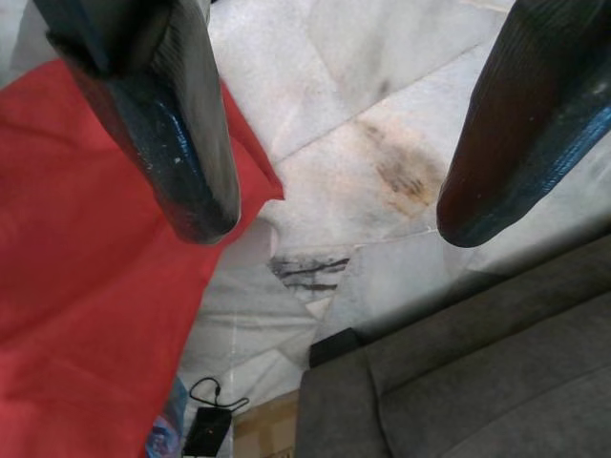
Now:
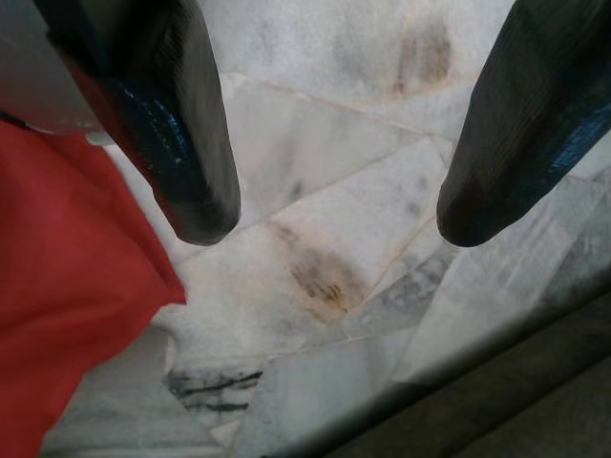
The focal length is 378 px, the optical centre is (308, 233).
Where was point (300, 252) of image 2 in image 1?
[385, 149]
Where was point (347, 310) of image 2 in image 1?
[428, 204]
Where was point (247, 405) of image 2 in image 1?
[336, 285]
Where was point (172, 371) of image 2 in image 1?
[274, 256]
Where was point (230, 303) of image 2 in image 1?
[322, 198]
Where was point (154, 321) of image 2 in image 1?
[259, 214]
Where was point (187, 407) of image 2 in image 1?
[287, 286]
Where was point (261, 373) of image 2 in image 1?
[348, 259]
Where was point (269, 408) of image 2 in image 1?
[355, 289]
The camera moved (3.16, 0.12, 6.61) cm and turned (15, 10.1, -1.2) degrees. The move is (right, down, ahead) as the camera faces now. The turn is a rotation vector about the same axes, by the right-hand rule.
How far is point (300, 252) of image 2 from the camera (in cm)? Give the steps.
Same point in image 1: (385, 149)
Lens distortion: small
Without the rotation = (385, 149) rotated by (-15, -10.1, 1.2) degrees = (317, 251)
Shift in x = 317 - 300 = 17 px
Pixels from centre = 317 - 308 = 9 px
Depth = (focal length * move right - pixels from centre * move ahead) / shift = (378 * 3.16 - 9 * 6.61) / 17 = (1194.48 - 59.49) / 17 = 1134.99 / 17 = 66.8 cm
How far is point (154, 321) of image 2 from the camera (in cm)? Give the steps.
Same point in image 1: (259, 214)
Lens distortion: small
Without the rotation = (259, 214) rotated by (-15, -10.1, 1.2) degrees = (186, 314)
Shift in x = 186 - 154 = 32 px
Pixels from centre = 186 - 308 = -122 px
Depth = (focal length * move right - pixels from centre * move ahead) / shift = (378 * 3.16 - (-122) * 6.61) / 32 = (1194.48 - (-806.42)) / 32 = 2000.9 / 32 = 62.5 cm
